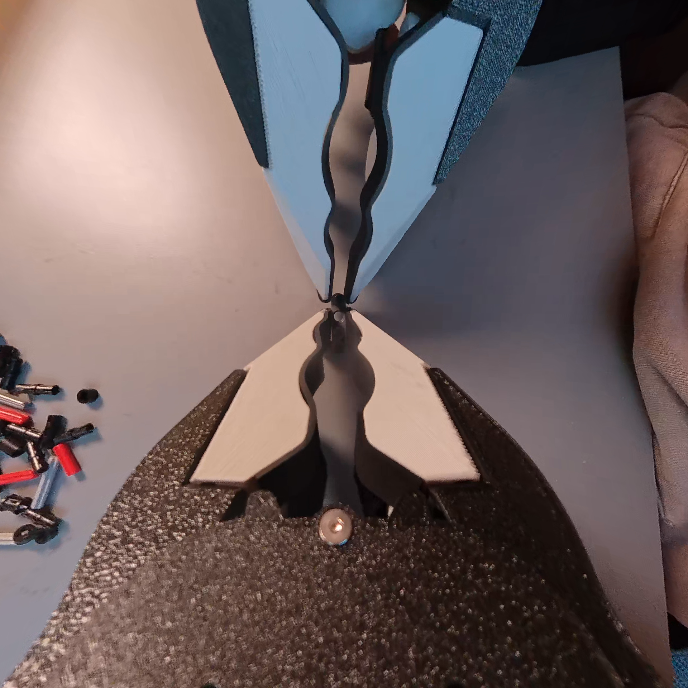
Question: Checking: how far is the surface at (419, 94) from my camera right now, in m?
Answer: 0.090

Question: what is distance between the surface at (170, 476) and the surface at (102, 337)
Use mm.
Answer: 127

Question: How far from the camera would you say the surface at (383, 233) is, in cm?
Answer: 11.9

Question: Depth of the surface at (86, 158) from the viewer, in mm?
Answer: 159

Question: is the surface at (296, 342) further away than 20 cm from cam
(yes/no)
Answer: No.

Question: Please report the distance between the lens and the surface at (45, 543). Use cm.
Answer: 13.8

